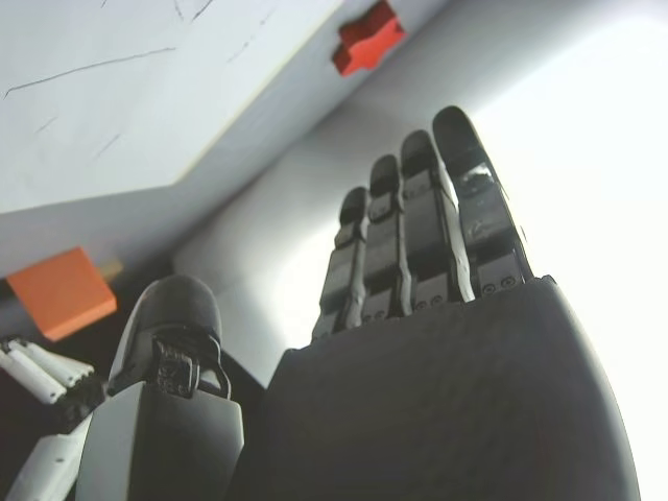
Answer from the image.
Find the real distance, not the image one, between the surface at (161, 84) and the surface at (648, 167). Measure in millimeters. Estimated: 400 mm.
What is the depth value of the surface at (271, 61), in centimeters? About 21.4 cm.
